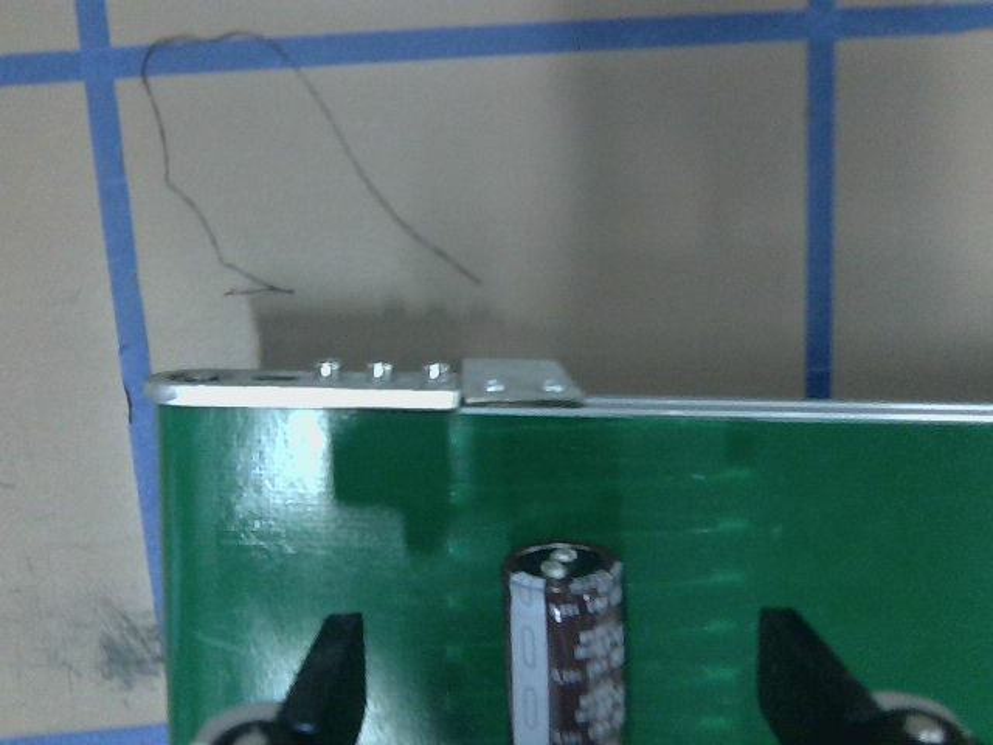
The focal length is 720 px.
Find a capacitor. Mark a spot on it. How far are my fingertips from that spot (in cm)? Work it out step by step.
Where the fingertips would meet: at (556, 632), depth ≈ 16.0 cm
Capacitor: at (563, 585), depth ≈ 18.1 cm
Ahead = object depth - fingertip depth = 18.1 - 16.0 = 2.1 cm
Right of the fingertips ≈ 0.3 cm
Down from the fingertips ≈ -0.4 cm
Straight-line distance = √(ahead² + right² + down²) = √(2.1² + 0.3² + (-0.4)²) = 2.2 cm
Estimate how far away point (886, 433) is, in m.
0.19
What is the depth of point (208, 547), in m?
0.19
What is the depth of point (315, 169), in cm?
24.5
